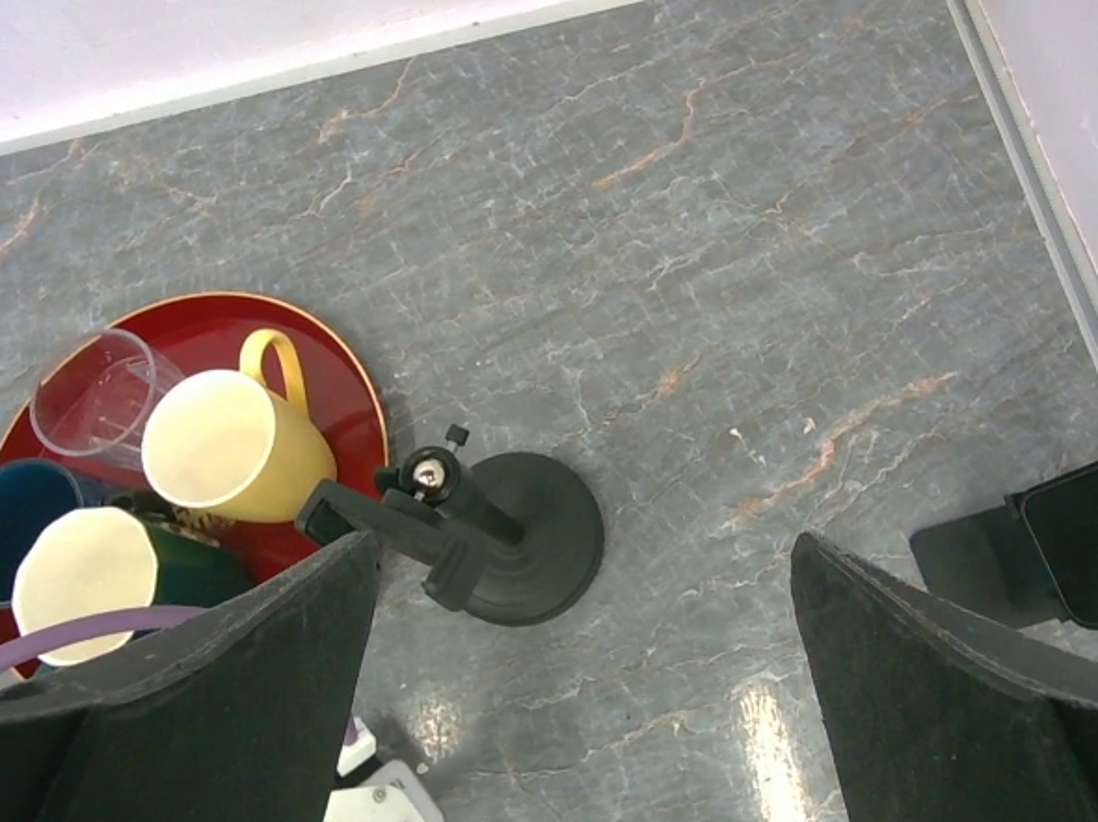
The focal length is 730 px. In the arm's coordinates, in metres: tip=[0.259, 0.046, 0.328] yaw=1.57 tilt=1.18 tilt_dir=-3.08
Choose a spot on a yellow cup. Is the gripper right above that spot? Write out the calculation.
Yellow cup: pixel (233, 450)
Spot straight below the gripper: (665, 637)
Error right in the image ~ -0.231 m
Error up in the image ~ 0.098 m
Image right, in the arm's axes = (cos(yaw), sin(yaw)) = (cos(1.57), sin(1.57)) = (0.001, 1.000)
Image up, in the arm's axes = (-sin(yaw), cos(yaw)) = (-1.000, 0.001)
Move = error right * image right + error up * image up = -0.231 * (0.001, 1.000) + 0.098 * (-1.000, 0.001) = (-0.098, -0.231) m
New position = tip + move = (0.259, 0.046) + (-0.098, -0.231) = (0.161, -0.185) m
Length of the move = sqrt((-0.098)**2 + (-0.231)**2) = 0.251 m
Lined up (within 0.02 m)? 0.251 >= 0.02, so no
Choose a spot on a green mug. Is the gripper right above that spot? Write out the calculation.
Green mug: pixel (101, 558)
Spot straight below the gripper: (665, 637)
Error right in the image ~ -0.291 m
Error up in the image ~ 0.037 m
Image right, in the arm's axes = (cos(yaw), sin(yaw)) = (cos(1.57), sin(1.57)) = (0.001, 1.000)
Image up, in the arm's axes = (-sin(yaw), cos(yaw)) = (-1.000, 0.001)
Move = error right * image right + error up * image up = -0.291 * (0.001, 1.000) + 0.037 * (-1.000, 0.001) = (-0.037, -0.291) m
New position = tip + move = (0.259, 0.046) + (-0.037, -0.291) = (0.222, -0.245) m
Length of the move = sqrt((-0.037)**2 + (-0.291)**2) = 0.293 m
Lined up (within 0.02 m)? 0.293 >= 0.02, so no
